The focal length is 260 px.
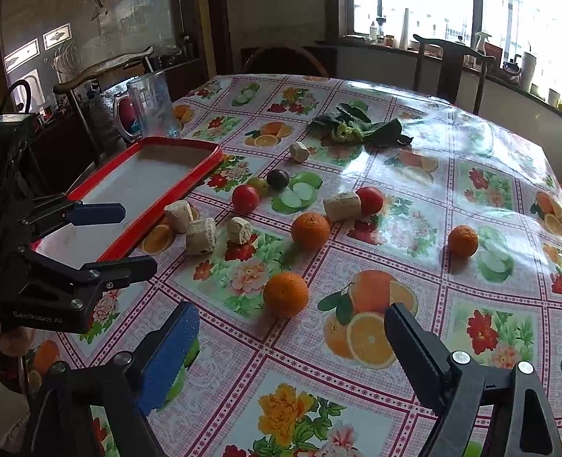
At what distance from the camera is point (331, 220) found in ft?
0.883

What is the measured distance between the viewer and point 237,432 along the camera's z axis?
0.444ft

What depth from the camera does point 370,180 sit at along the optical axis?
32.2 cm

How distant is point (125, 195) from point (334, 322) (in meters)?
0.350

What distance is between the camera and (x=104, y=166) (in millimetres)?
374

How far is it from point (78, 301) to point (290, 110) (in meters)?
0.480

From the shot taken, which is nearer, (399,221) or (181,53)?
(399,221)

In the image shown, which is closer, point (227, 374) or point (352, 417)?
point (352, 417)

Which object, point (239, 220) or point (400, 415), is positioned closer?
point (400, 415)

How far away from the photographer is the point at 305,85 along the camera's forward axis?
507 millimetres

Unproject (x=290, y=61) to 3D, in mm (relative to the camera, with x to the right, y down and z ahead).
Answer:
(53, -1187, 1557)

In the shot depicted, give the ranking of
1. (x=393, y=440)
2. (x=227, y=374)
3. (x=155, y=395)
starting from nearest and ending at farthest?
(x=155, y=395) < (x=393, y=440) < (x=227, y=374)

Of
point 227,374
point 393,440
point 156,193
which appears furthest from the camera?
point 156,193

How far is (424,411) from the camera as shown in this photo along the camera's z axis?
12.9 centimetres

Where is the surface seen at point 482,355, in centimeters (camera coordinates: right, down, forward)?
(16.4, 10.4, 14.4)

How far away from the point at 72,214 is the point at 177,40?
1734mm

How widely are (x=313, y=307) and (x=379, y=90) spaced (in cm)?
48.5

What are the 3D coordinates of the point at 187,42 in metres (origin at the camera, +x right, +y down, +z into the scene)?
(-0.633, -1.231, 1.305)

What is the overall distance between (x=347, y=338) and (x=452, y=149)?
355 millimetres

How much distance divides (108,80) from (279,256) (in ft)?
3.105

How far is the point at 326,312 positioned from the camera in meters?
0.200

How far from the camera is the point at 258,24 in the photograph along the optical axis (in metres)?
1.452

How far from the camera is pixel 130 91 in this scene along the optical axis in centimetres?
37.6
